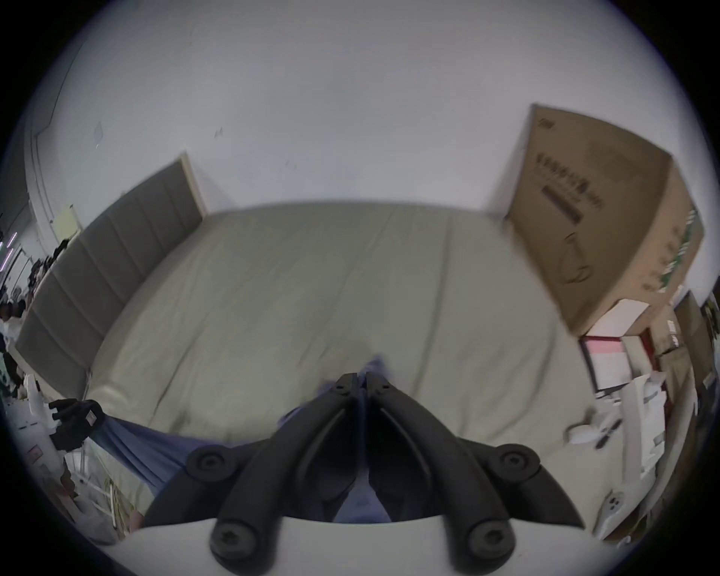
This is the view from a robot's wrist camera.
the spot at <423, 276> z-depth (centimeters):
48.3
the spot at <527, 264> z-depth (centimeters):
49.3
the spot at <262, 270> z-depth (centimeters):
54.0
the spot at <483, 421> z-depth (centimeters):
26.6
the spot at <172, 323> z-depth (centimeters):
43.5
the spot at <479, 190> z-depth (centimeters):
70.0
